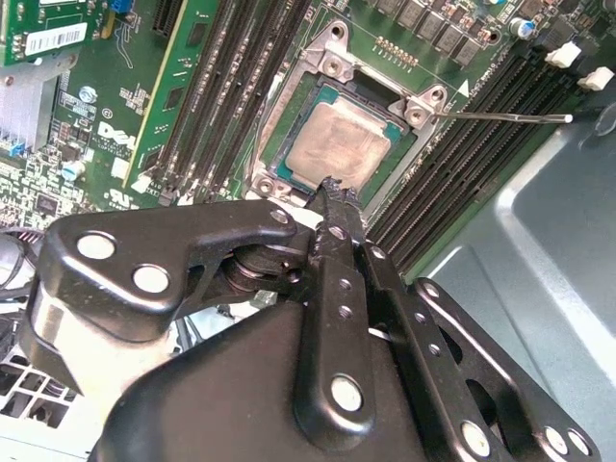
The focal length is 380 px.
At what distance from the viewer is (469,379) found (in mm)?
100

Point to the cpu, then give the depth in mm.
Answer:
[339,142], 189 mm

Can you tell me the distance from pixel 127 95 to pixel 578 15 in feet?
0.680

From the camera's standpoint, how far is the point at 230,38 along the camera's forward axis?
6.64 inches

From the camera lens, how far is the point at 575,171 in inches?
6.96

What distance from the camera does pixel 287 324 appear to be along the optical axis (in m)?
0.078

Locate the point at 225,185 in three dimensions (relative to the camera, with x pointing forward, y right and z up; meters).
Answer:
(0.212, -0.045, 0.024)

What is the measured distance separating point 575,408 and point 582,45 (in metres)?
0.146

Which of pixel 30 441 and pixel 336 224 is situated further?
pixel 30 441

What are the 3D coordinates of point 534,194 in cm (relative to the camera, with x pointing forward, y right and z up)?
(19.3, 11.6, 1.7)

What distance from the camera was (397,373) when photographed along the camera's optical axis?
81 millimetres

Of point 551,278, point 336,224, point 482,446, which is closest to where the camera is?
point 482,446

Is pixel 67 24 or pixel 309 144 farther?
pixel 309 144

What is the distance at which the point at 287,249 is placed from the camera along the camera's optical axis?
108mm

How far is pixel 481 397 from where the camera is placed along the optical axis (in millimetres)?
96

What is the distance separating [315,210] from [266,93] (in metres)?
0.070

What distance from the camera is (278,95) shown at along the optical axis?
184mm
